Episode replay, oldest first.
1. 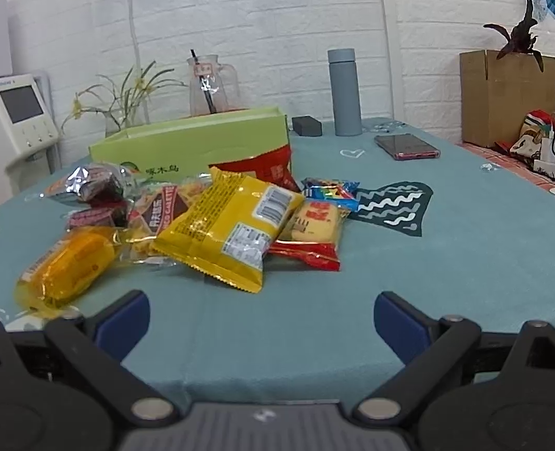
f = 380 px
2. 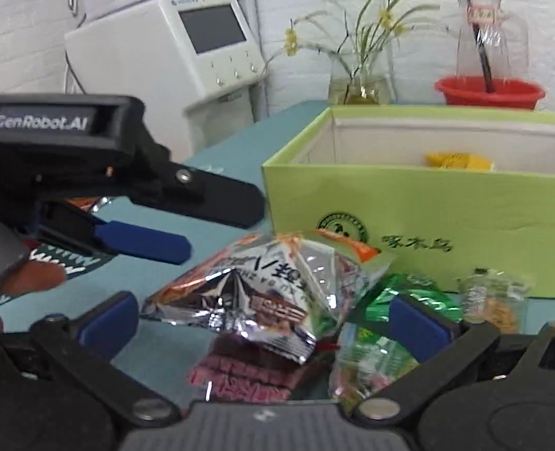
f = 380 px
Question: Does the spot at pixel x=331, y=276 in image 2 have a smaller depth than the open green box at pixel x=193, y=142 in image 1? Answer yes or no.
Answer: yes

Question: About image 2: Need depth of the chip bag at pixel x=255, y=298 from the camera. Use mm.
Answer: 160 mm

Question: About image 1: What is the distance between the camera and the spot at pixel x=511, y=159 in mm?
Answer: 785 mm

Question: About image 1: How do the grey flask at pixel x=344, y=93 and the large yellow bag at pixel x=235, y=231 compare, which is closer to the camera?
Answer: the large yellow bag

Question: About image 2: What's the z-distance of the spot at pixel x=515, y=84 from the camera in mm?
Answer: 504 mm

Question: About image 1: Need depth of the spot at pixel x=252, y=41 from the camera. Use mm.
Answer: 922 mm

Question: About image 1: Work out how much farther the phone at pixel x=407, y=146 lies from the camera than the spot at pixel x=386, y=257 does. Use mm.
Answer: 313 mm

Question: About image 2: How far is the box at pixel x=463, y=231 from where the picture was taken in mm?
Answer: 220 mm

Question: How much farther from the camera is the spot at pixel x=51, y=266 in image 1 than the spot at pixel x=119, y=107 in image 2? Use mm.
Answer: 171 mm

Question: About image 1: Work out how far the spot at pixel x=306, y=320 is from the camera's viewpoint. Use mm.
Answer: 248 mm

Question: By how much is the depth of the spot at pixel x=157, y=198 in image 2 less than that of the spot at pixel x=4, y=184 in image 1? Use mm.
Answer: 665 mm

